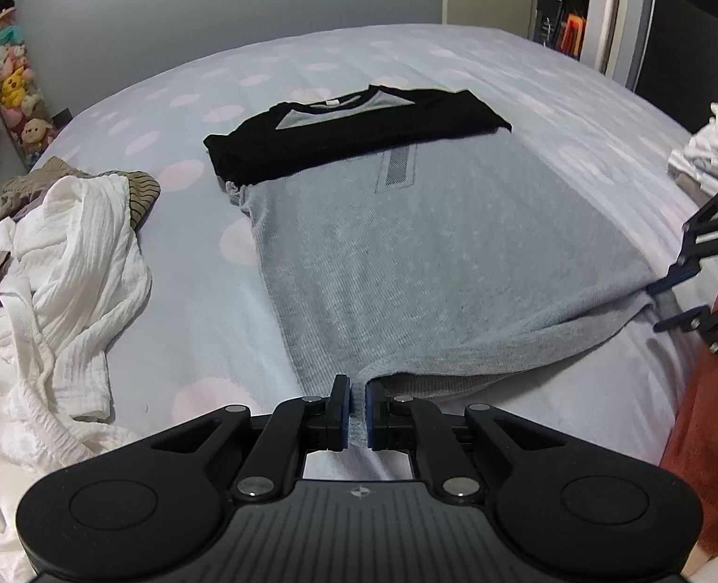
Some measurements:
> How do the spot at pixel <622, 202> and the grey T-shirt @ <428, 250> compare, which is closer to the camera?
grey T-shirt @ <428, 250>
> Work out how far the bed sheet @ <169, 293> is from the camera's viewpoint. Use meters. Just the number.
0.263
